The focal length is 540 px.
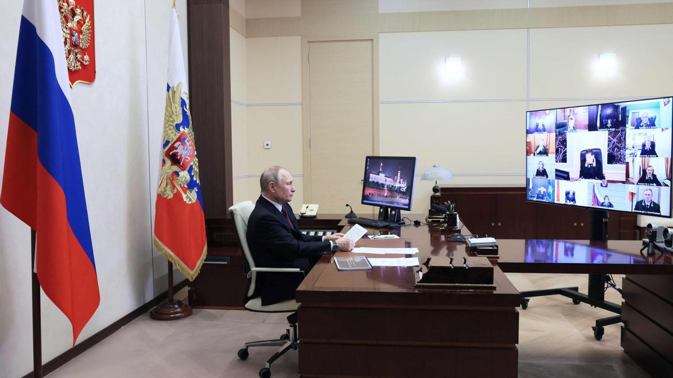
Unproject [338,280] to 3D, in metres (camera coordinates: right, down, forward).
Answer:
(0.01, 0.41, 2.40)

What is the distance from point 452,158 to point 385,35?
1.69 metres

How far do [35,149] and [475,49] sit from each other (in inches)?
202

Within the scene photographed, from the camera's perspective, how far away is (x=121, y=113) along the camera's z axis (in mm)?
3990

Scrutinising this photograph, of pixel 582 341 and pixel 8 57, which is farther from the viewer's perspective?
pixel 582 341

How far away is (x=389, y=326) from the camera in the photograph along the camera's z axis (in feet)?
7.25

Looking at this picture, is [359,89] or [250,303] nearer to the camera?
[250,303]

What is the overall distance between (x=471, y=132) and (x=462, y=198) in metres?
0.96

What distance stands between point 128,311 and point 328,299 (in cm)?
249

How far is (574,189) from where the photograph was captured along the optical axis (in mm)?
3559

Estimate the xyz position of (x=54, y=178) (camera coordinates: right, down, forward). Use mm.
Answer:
(-1317, -47, 2514)

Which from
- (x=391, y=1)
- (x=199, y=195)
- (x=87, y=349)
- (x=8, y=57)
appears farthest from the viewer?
(x=391, y=1)

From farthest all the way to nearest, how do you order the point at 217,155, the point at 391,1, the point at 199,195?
the point at 391,1, the point at 217,155, the point at 199,195

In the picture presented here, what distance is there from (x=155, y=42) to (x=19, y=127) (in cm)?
220

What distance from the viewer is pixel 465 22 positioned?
6348mm

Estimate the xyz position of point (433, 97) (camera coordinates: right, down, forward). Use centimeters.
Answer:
(117, -111, 647)

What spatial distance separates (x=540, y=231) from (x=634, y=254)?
304cm

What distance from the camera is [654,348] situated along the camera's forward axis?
3.04 m

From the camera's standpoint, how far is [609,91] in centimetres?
627

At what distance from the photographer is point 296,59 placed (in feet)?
21.6

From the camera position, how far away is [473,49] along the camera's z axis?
637 cm

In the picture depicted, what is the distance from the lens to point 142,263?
4340 mm
